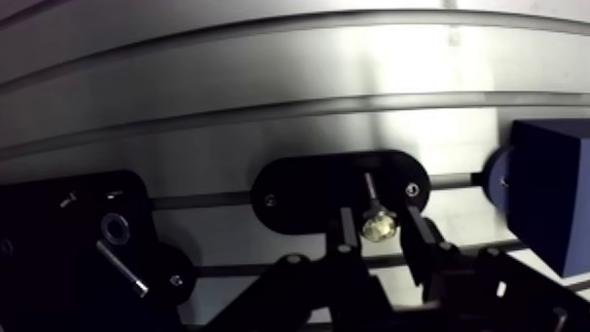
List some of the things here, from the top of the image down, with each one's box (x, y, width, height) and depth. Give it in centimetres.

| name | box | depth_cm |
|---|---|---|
| small metal screw | [405, 182, 15, 16] | 21.1 |
| silver bolt | [362, 211, 35, 31] | 17.4 |
| metal washer | [101, 213, 29, 32] | 22.0 |
| silver bolt | [96, 240, 53, 58] | 22.4 |

